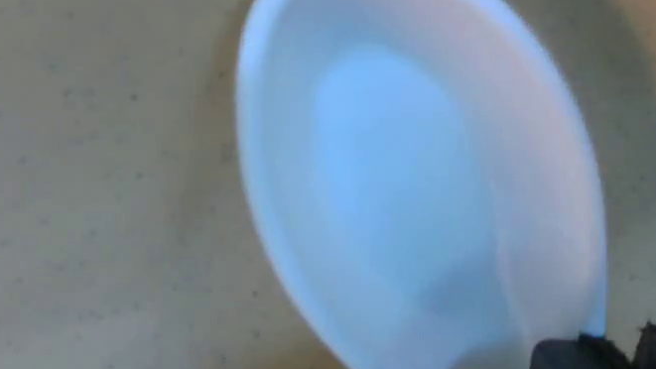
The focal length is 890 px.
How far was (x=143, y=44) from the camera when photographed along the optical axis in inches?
5.04

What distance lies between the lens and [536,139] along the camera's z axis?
0.432 feet

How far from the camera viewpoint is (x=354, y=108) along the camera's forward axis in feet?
0.436

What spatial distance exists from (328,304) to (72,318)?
0.146 ft

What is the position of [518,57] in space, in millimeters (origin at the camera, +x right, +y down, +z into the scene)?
(27, -18, 128)

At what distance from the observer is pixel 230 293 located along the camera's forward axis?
0.479 feet

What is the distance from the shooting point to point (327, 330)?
133mm

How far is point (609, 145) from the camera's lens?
5.51 inches

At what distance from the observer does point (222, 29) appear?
5.03 inches

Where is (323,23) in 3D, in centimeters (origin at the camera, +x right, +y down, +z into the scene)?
(-0.1, -2.3, 12.7)

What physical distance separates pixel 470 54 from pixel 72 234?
0.067 meters

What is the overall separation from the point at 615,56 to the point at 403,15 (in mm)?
33

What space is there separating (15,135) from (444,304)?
69mm

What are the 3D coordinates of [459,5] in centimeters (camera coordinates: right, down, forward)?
(1.8, -2.5, 12.5)

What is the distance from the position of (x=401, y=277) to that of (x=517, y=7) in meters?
0.043

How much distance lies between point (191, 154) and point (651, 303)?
0.080m

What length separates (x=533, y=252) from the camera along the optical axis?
134mm

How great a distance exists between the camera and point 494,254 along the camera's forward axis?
5.35 inches
